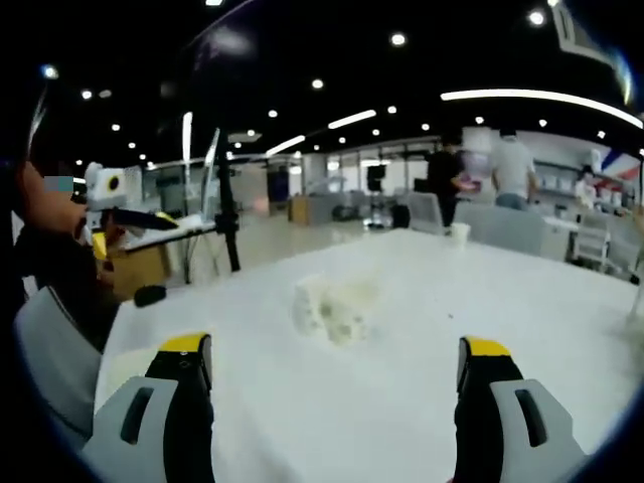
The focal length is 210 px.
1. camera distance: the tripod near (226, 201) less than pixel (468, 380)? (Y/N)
N
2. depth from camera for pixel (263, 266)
roughly 62.4cm
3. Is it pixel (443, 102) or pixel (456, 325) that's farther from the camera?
pixel (443, 102)
